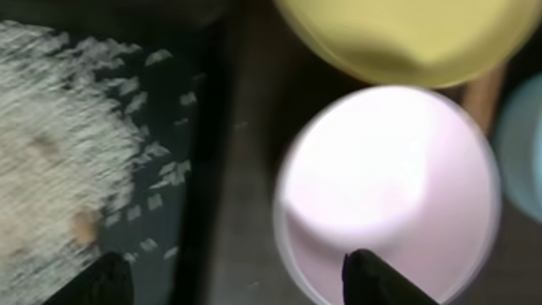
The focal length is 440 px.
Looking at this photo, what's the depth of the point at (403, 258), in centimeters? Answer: 26.9
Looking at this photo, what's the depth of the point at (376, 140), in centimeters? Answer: 26.0
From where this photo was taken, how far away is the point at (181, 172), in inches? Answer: 9.4
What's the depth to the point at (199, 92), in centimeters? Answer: 23.8
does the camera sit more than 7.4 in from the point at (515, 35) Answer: Yes
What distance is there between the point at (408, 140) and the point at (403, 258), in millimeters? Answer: 70
